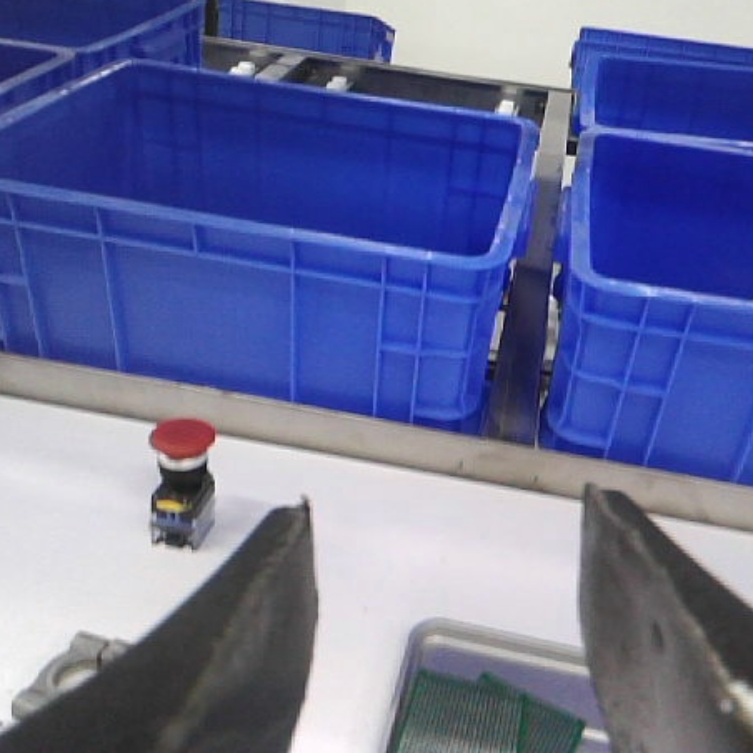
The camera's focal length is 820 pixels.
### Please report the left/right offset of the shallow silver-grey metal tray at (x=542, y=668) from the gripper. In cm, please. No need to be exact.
right by 6

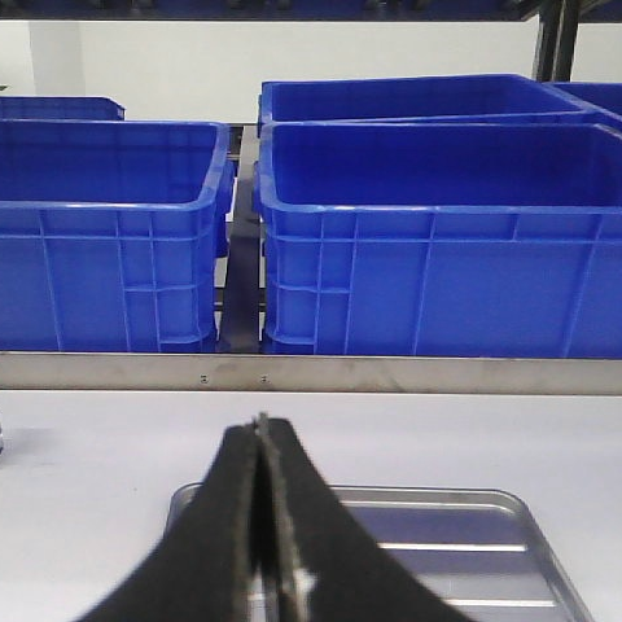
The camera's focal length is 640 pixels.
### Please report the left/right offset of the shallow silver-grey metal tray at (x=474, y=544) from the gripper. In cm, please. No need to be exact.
right by 14

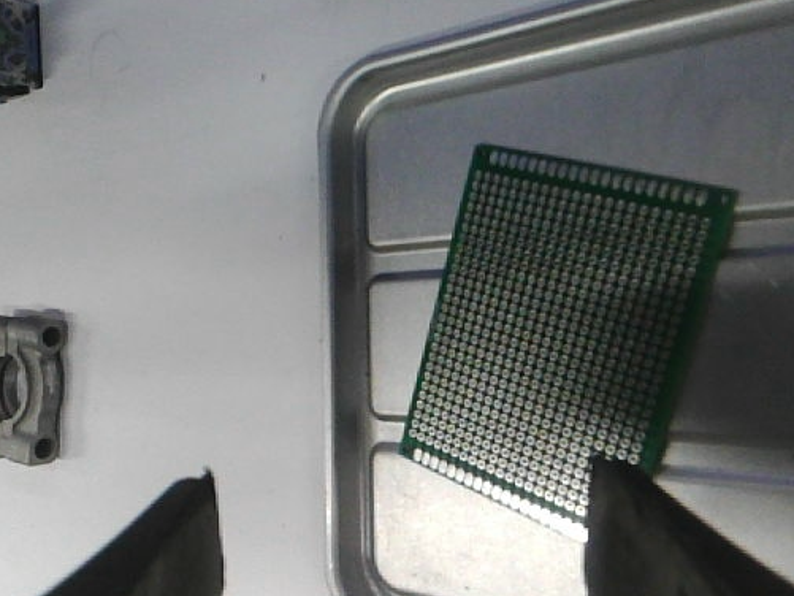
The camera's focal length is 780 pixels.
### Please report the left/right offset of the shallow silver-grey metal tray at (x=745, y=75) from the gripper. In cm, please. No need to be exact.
right by 7

